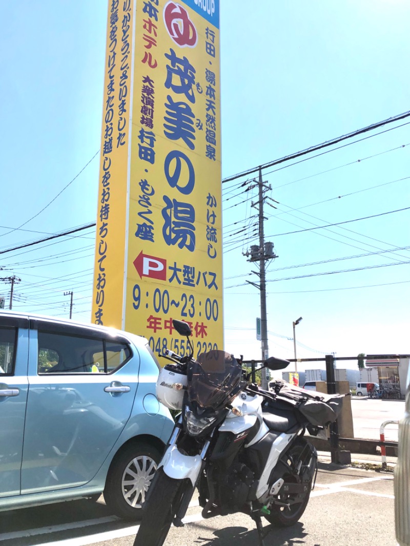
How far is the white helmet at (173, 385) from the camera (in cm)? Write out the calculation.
Endpoints: (171, 365), (171, 409)
Real span ≈ 28.9 cm
Span in the image = 409 - 365 = 44 px
Focal length ≈ 440 px
Depth = focal length · real span / span in the image = 440 · 28.9 / 44 = 289.0 cm
